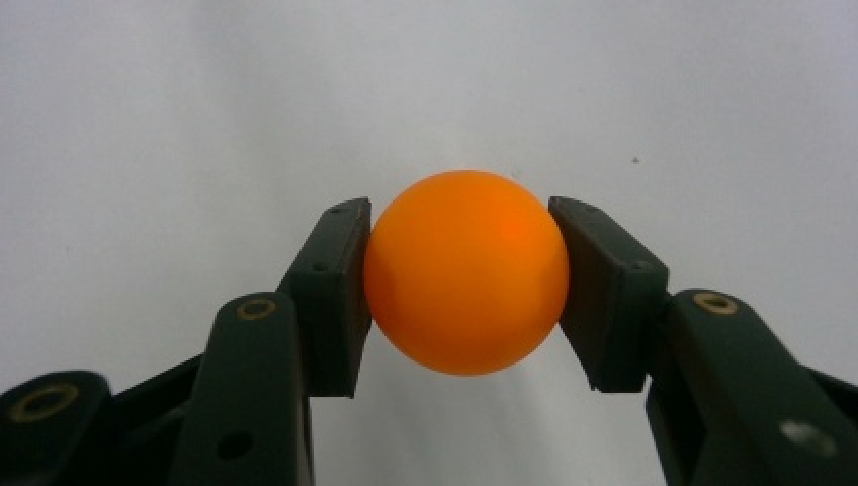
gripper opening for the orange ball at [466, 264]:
4.2 cm
